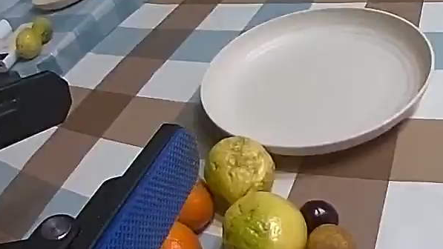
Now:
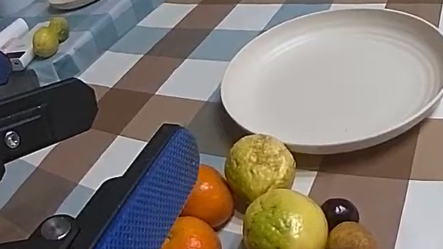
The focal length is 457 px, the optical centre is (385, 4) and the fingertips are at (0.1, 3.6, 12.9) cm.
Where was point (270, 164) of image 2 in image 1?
[249, 167]
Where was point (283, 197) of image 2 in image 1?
[262, 200]
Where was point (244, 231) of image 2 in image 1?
[224, 234]
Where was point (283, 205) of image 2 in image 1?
[261, 208]
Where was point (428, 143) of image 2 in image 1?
[408, 144]
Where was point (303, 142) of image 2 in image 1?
[282, 144]
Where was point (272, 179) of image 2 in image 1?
[251, 182]
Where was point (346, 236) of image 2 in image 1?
[326, 239]
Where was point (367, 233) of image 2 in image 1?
[347, 236]
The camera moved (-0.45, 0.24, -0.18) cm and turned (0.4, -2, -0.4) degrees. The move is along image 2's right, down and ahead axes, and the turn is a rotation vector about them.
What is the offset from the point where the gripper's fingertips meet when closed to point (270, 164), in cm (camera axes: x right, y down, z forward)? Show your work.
Same point in image 1: (249, 167)
Lens distortion: too large to triangulate
Depth ≈ 26.9 cm
Right of the camera ≈ -7.2 cm
Down from the camera ≈ 10.1 cm
From the fingertips = (right, down, depth) − fingertips = (-7.2, 10.1, 26.9) − (0.1, 3.6, 12.9) = (-7.3, 6.5, 14.0) cm
Between the fingers? no
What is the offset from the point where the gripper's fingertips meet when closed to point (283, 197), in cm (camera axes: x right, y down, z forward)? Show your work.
Same point in image 1: (262, 200)
Lens distortion: too large to triangulate
Depth ≈ 23.5 cm
Right of the camera ≈ -5.7 cm
Down from the camera ≈ 10.8 cm
From the fingertips = (right, down, depth) − fingertips = (-5.7, 10.8, 23.5) − (0.1, 3.6, 12.9) = (-5.8, 7.2, 10.6) cm
Between the fingers? no
